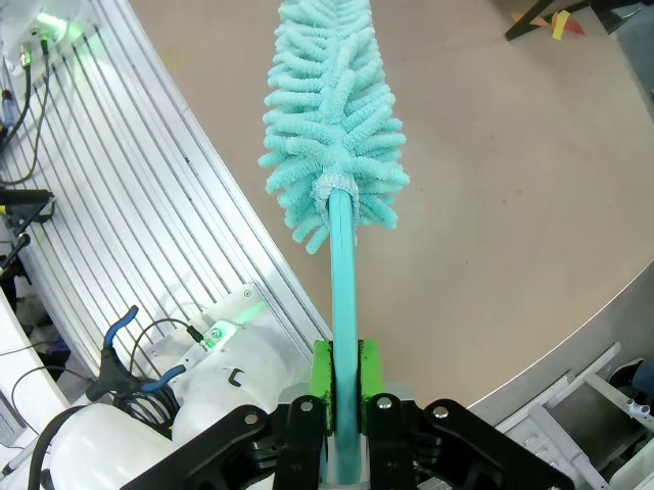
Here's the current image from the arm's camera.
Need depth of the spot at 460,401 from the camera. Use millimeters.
441 millimeters
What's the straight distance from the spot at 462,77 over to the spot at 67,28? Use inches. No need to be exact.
27 inches
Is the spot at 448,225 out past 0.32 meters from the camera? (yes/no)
yes
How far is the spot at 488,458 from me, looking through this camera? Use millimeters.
74 millimeters
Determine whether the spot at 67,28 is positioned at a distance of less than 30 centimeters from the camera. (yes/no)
no
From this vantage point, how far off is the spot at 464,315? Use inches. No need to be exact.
17 inches
